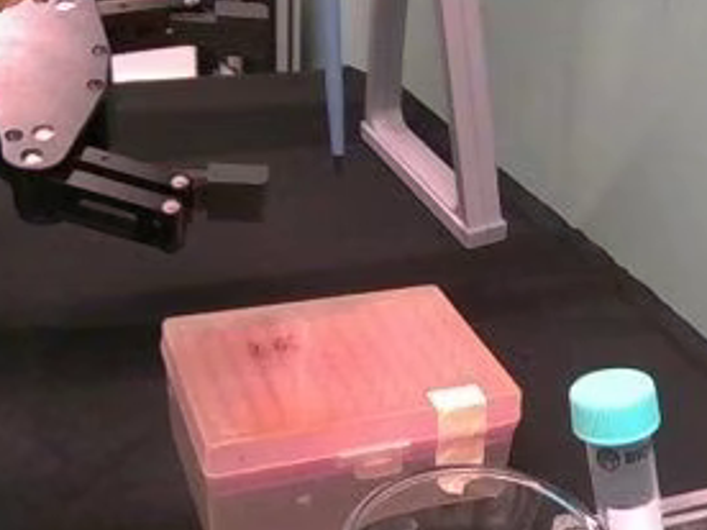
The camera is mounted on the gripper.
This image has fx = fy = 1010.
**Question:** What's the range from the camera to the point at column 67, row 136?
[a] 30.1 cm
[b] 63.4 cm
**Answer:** [a] 30.1 cm

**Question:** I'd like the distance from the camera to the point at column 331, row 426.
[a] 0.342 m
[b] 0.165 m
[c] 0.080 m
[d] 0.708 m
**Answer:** [a] 0.342 m

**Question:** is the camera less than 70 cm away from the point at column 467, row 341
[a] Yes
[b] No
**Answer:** [a] Yes

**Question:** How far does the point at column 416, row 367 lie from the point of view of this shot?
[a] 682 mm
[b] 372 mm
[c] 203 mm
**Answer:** [b] 372 mm

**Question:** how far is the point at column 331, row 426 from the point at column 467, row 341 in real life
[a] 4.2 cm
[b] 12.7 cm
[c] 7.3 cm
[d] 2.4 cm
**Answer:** [c] 7.3 cm

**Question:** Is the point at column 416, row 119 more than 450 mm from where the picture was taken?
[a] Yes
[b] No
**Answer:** [a] Yes

